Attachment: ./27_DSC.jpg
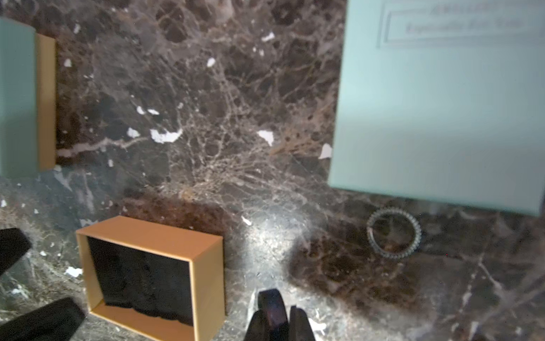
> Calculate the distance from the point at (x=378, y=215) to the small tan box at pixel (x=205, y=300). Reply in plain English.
Straight-line distance, the point at (x=378, y=215) to the small tan box at pixel (x=205, y=300): 3.4 inches.
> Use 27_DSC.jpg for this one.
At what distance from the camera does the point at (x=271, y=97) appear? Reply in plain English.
Seen from the camera, the point at (x=271, y=97) lies at a depth of 4.1 inches.
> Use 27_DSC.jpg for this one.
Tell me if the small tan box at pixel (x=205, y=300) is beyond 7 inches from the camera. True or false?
false
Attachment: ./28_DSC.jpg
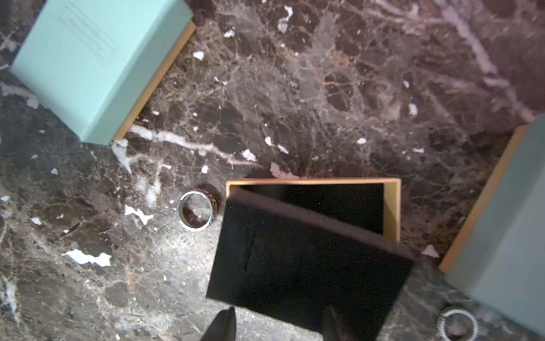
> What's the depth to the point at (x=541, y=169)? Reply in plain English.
The image puts the point at (x=541, y=169) at a depth of 3.6 inches.
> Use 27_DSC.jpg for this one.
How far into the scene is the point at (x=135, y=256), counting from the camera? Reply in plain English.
The point at (x=135, y=256) appears at a camera distance of 4.9 inches.
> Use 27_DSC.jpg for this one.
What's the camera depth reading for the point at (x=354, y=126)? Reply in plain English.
Along the camera's viewing axis, the point at (x=354, y=126) is 2.6 inches out.
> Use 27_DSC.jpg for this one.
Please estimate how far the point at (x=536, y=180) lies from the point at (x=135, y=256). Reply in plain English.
Measured point to point, the point at (x=536, y=180) and the point at (x=135, y=256) are 6.2 inches apart.
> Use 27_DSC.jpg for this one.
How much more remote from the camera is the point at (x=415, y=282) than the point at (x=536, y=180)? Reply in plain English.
The depth of the point at (x=415, y=282) exceeds that of the point at (x=536, y=180) by 1.5 inches.
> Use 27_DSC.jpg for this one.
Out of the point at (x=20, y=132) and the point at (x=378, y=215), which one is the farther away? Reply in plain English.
Of the point at (x=20, y=132) and the point at (x=378, y=215), the one farther from the camera is the point at (x=20, y=132).
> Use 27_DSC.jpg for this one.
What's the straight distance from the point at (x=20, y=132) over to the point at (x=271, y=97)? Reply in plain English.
The point at (x=271, y=97) lies at a distance from the point at (x=20, y=132) of about 6.0 inches.
